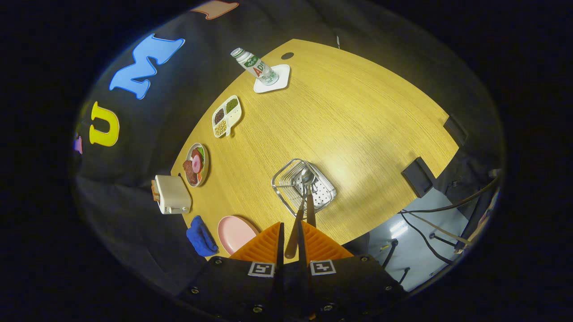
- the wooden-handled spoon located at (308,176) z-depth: 13 in
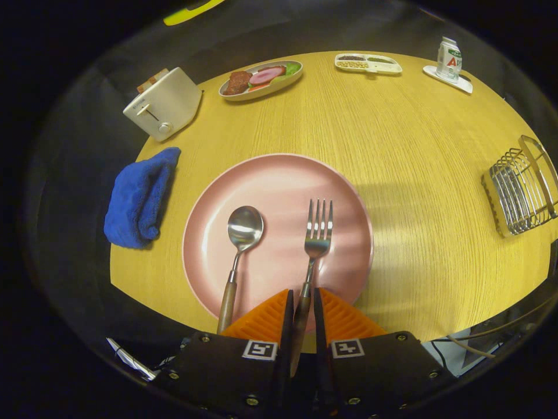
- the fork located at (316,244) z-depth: 7 in
